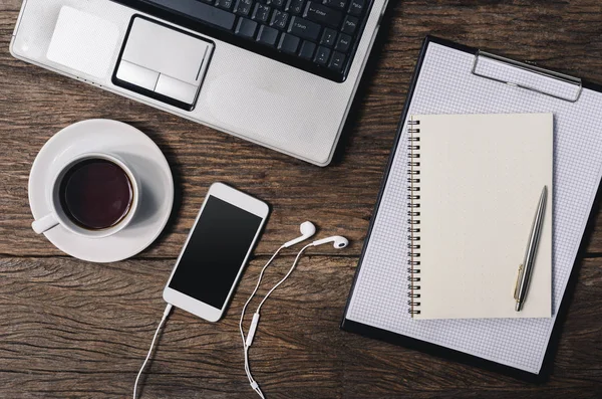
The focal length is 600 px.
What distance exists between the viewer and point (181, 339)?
0.76m

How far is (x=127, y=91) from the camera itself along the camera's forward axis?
0.69 metres

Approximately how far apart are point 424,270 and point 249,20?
13.8 inches

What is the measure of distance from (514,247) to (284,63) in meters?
0.34

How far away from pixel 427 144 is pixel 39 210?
472 mm

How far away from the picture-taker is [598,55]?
0.72 m

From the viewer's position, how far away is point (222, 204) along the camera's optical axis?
739 millimetres

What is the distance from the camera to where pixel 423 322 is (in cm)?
73

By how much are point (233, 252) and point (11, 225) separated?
0.92 feet

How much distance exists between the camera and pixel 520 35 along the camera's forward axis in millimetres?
721

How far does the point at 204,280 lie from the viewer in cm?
74

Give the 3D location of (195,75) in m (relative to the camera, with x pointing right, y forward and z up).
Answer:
(-0.12, 0.68, 0.14)

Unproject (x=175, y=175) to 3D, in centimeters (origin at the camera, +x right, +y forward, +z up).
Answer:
(-16, 75, 3)

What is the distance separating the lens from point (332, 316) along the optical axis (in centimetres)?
75

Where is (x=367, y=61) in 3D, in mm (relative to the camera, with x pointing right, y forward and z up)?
(80, 725, 166)

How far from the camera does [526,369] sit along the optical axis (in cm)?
73

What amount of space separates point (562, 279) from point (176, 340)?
1.57ft

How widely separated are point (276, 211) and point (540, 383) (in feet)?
1.26
